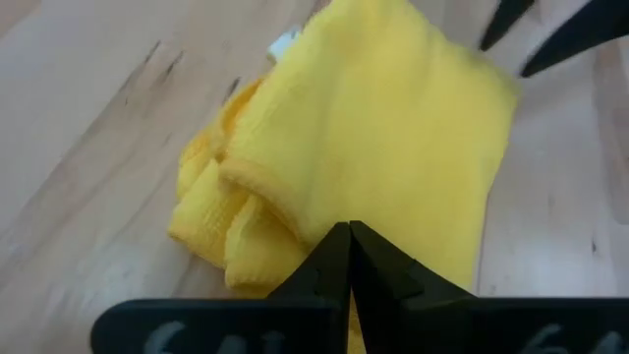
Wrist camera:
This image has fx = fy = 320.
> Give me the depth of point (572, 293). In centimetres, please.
Approx. 16.2 cm
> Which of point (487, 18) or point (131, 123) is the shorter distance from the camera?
Point (131, 123)
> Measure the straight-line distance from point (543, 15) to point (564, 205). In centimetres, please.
Approx. 17.8 cm
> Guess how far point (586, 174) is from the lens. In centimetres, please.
Approx. 20.2 cm
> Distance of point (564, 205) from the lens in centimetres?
Approx. 18.4 cm
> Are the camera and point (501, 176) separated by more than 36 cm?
No
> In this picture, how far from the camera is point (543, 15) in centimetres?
Approx. 26.4 cm
